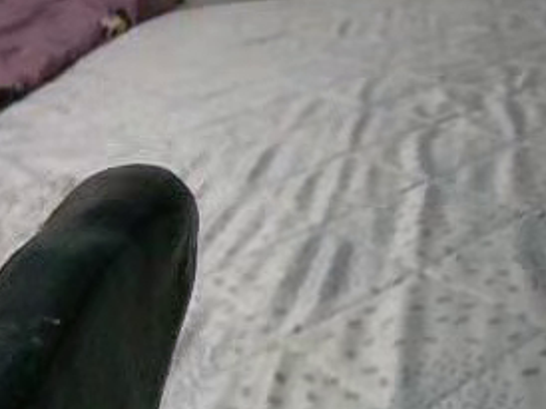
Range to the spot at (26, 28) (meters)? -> 1.299
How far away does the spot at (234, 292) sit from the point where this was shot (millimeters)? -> 498
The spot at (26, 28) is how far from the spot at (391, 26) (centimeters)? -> 58.2
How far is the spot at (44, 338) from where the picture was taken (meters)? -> 0.068
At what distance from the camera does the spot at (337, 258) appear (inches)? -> 20.1
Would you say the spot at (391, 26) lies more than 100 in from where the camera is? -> no
